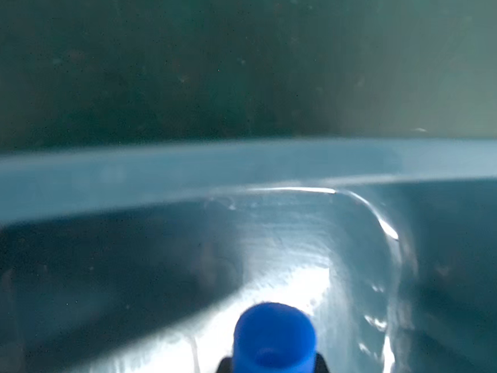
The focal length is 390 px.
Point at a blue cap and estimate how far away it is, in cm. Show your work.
Location: (275, 332)
Edges: (232, 358), (314, 363)
Apparent size = √((314 − 232)² + (363 − 358)²) = 82 px
Physical size ≈ 1.4 cm
Depth = focal length × physical size / apparent size = 390 × 1.4 / 82 = 6.7 cm
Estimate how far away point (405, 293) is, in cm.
13.1
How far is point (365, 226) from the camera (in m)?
0.125
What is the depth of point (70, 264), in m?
0.095
